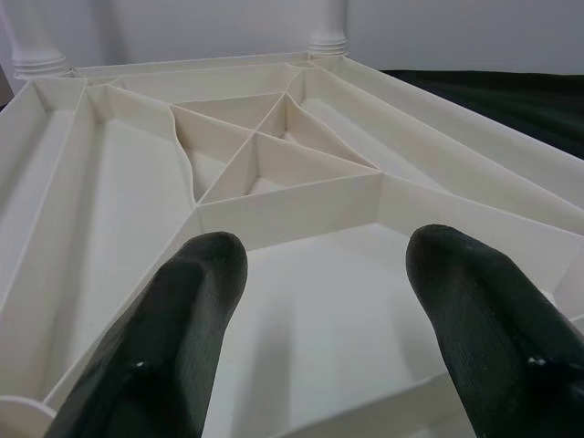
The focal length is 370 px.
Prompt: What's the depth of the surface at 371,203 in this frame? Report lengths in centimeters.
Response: 22.3 centimeters

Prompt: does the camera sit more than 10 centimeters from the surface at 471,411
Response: no

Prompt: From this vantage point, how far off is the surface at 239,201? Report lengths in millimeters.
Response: 193 millimeters

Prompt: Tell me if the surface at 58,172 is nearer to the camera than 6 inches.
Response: no

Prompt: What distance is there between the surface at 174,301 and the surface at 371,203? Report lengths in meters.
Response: 0.175 meters

